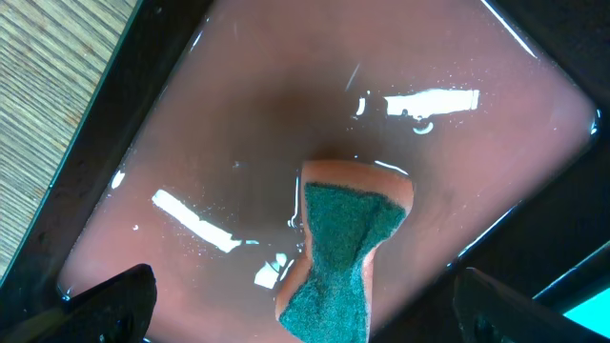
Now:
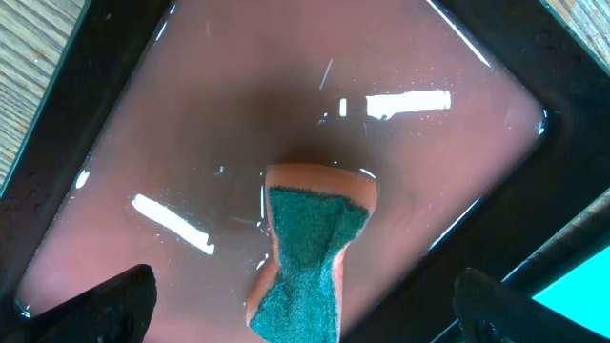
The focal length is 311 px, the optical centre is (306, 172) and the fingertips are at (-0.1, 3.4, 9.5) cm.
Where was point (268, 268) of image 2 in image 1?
[300, 264]
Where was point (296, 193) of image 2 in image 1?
[333, 190]
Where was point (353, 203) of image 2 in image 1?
[390, 201]
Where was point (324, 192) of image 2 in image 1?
[361, 190]
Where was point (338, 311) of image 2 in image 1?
[368, 310]
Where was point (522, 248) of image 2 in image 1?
[568, 256]
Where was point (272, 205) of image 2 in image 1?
[307, 201]
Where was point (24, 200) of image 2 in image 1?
[72, 188]
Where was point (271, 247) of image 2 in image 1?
[304, 244]
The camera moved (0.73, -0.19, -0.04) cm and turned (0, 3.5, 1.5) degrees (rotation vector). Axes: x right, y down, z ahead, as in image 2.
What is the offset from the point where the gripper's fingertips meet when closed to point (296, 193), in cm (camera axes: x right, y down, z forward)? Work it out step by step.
In image 1: (333, 190)
Lens distortion: small
Without the rotation = (333, 190) rotated by (0, -3.5, -1.5) degrees = (314, 189)
Shift in x = 314 - 296 = 18 px
Pixels from centre = 314 - 306 = 8 px
Depth = (focal length * move right - pixels from centre * move ahead) / shift = (311 * 0.73 - 8 * (-0.04)) / 18 = (227.03 - (-0.32)) / 18 = 227.35 / 18 = 12.6 cm
Right of the camera = (x - centre x) * depth / focal length = (296 - 306) * 12.6 / 311 = -0.4 cm
Down from the camera = (y - centre y) * depth / focal length = (193 - 172) * 12.6 / 311 = 0.9 cm
From the fingertips = (right, down, depth) - fingertips = (-0.4, 0.9, 12.6) - (-0.1, 3.4, 9.5) = (-0.3, -2.5, 3.1) cm
Is that point where the fingertips would close? no
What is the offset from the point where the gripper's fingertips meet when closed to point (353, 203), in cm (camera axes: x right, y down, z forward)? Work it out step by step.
In image 1: (390, 201)
Lens distortion: small
Without the rotation = (390, 201) rotated by (0, -3.5, -1.5) degrees = (371, 199)
Shift in x = 371 - 353 = 18 px
Pixels from centre = 371 - 306 = 65 px
Depth = (focal length * move right - pixels from centre * move ahead) / shift = (311 * 0.73 - 65 * (-0.04)) / 18 = (227.03 - (-2.6)) / 18 = 229.63 / 18 = 12.8 cm
Right of the camera = (x - centre x) * depth / focal length = (353 - 306) * 12.8 / 311 = 1.9 cm
Down from the camera = (y - centre y) * depth / focal length = (203 - 172) * 12.8 / 311 = 1.3 cm
From the fingertips = (right, down, depth) - fingertips = (1.9, 1.3, 12.8) - (-0.1, 3.4, 9.5) = (2.0, -2.1, 3.3) cm
Is that point where the fingertips would close? no
